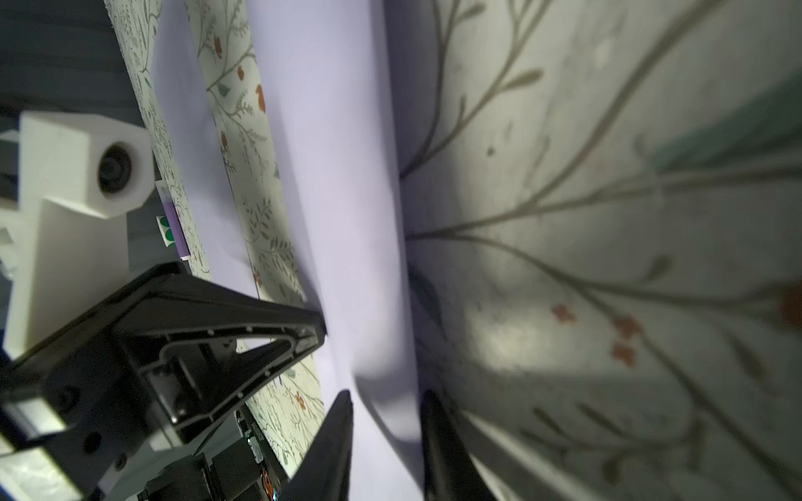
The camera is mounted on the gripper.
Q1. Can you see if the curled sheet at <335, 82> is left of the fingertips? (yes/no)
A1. yes

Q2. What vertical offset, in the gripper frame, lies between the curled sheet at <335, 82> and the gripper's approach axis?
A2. Around 9.1 cm up, I think.

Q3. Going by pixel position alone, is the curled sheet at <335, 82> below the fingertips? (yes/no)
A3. No.

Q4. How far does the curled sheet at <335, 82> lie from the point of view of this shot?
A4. Around 7.5 cm.

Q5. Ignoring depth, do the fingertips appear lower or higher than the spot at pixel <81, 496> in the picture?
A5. The fingertips are higher in the picture.

